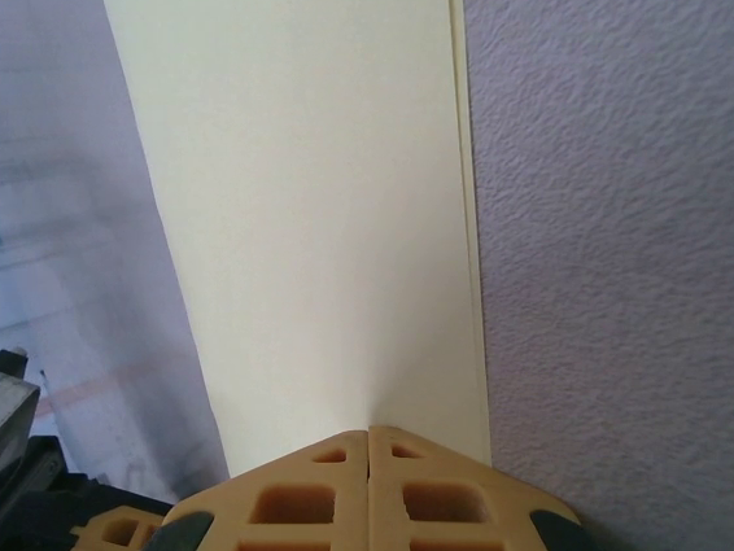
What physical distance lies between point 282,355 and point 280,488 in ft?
0.126

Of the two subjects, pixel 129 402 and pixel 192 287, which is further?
pixel 129 402

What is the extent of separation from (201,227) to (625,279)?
94 millimetres

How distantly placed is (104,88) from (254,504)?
0.121 m

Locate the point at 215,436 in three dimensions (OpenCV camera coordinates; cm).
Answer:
(-4.8, 5.1, 16.1)

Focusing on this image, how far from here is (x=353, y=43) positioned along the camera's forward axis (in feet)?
0.211

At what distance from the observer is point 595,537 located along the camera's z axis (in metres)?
0.062

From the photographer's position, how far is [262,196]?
93 mm

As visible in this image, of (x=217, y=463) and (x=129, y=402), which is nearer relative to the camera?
(x=217, y=463)

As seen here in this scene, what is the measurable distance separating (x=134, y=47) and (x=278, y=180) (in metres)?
0.059

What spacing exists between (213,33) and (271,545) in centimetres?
8.0

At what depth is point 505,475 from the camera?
72 mm

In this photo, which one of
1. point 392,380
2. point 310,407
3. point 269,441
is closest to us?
point 392,380

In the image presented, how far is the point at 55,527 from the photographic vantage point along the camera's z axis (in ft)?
0.563

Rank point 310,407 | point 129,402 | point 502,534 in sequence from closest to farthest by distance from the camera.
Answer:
point 502,534, point 310,407, point 129,402

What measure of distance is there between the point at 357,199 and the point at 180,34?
0.055 metres

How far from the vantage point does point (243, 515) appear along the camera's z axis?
6.4cm

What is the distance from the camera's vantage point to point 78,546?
0.168 m

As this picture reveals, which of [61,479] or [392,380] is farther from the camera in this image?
[61,479]

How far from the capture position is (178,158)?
116 millimetres

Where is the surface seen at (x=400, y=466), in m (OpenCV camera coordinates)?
(0.005, 0.028, 0.076)

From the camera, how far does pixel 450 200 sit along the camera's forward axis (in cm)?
6.2

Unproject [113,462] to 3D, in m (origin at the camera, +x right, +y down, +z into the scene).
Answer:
(-0.188, 0.139, 0.381)
